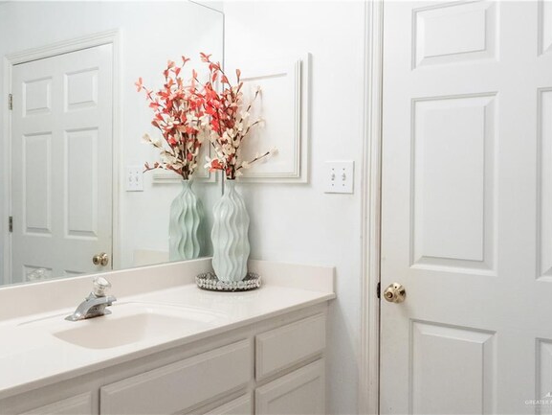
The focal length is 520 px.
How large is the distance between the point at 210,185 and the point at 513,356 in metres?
1.22

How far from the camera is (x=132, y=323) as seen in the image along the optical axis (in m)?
1.53

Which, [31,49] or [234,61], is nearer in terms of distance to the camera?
[31,49]

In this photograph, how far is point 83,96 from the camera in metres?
1.60

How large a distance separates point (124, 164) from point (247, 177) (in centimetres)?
49

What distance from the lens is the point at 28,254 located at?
1.46 m

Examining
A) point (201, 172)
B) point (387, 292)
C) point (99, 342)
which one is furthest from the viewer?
point (201, 172)

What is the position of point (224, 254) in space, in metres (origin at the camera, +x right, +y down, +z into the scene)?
(-0.19, 0.17, 1.88)

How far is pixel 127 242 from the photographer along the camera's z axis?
5.73 ft

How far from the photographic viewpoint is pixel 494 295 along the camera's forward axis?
155cm

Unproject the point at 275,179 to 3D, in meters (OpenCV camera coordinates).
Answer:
(0.00, -0.10, 1.96)

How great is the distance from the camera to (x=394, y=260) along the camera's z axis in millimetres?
1716

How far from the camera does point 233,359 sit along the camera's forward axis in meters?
1.43

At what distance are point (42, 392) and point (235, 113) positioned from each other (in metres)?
1.26

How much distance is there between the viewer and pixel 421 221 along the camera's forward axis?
65.9 inches

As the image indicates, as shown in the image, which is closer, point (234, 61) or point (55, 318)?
point (55, 318)

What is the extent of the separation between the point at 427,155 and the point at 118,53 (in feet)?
3.49

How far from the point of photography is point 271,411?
157 cm

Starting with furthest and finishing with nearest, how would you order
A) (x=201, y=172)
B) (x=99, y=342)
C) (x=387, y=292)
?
(x=201, y=172) → (x=387, y=292) → (x=99, y=342)

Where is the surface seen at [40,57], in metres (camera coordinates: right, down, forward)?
(-0.68, -0.43, 1.49)

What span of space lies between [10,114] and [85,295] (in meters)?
0.57

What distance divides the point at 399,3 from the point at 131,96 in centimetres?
94

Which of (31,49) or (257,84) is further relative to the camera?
(257,84)
